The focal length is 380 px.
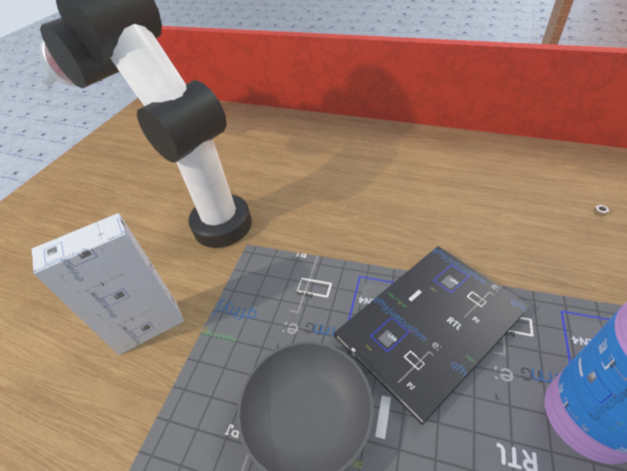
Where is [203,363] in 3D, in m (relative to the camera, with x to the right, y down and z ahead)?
(-0.137, 0.160, 0.473)

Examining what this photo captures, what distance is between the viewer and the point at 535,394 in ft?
1.358

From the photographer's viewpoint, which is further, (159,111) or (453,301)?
(453,301)

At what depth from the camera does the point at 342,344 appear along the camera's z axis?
47.3cm

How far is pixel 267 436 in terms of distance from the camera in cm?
40.2

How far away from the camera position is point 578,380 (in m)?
0.341

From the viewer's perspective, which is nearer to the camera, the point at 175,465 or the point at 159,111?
the point at 175,465

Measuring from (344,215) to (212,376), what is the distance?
318 mm

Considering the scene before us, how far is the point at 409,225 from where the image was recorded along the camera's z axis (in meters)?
0.603

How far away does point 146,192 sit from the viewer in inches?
28.43

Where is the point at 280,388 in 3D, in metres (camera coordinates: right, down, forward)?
(-0.038, 0.177, 0.438)

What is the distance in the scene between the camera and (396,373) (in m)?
0.430

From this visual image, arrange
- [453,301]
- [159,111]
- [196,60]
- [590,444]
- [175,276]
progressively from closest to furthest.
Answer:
1. [590,444]
2. [159,111]
3. [453,301]
4. [175,276]
5. [196,60]

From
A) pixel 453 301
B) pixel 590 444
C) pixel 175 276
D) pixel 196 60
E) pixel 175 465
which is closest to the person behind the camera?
pixel 590 444

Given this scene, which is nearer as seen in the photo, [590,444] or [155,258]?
[590,444]

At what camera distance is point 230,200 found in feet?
1.924

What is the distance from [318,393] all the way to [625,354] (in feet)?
0.939

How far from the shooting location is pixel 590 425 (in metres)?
0.339

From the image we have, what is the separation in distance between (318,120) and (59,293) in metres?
0.613

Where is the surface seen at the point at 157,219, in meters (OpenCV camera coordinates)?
(-0.275, -0.028, 0.668)

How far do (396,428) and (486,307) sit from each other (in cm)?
18.6

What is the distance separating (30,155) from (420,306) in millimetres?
2563

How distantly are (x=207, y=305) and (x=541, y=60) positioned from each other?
2.186ft
